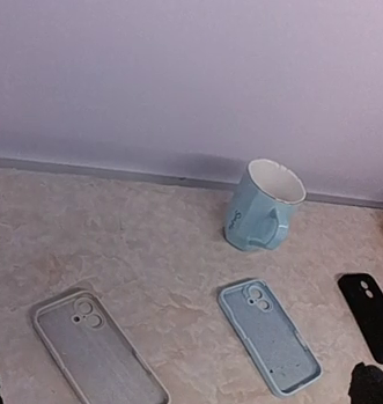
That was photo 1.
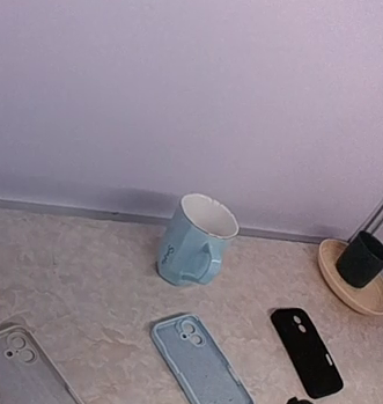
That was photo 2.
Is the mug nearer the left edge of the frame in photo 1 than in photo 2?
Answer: no
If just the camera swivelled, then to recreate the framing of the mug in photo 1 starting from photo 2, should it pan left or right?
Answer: left
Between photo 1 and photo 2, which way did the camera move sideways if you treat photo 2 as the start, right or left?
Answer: left
